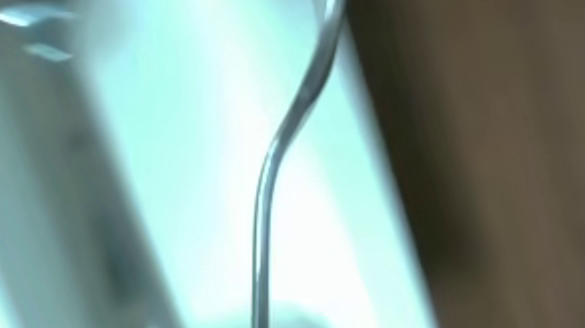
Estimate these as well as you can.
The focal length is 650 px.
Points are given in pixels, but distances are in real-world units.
(1) Kindly provide the distance between the point at column 225, row 233 and the point at column 301, row 319.
Solution: 4.3 centimeters
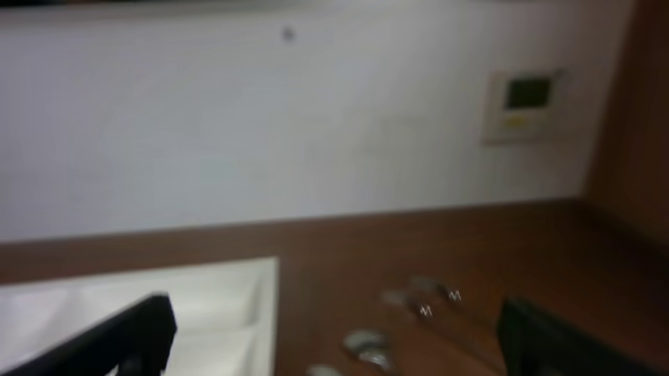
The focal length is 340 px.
(2) Kindly provide the distance between the point at column 428, row 15 and the point at column 398, row 197.
Solution: 32.3 centimeters
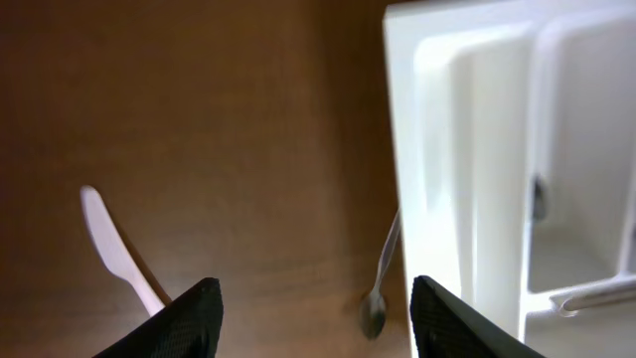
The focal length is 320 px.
(3) Kindly provide the distance between the point at column 149, row 332 and the point at column 324, row 67.
Solution: 20.8 centimeters
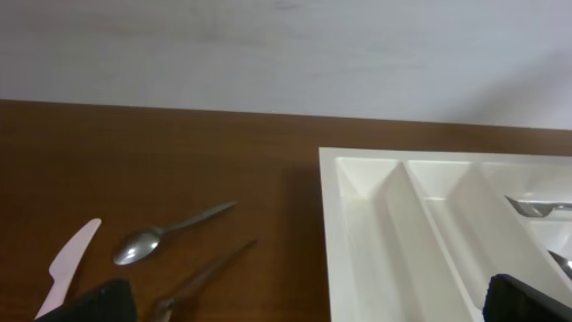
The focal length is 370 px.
(4) Kindly provide the distance between the point at column 562, row 151 and the point at column 13, row 292.
Solution: 68.0 centimeters
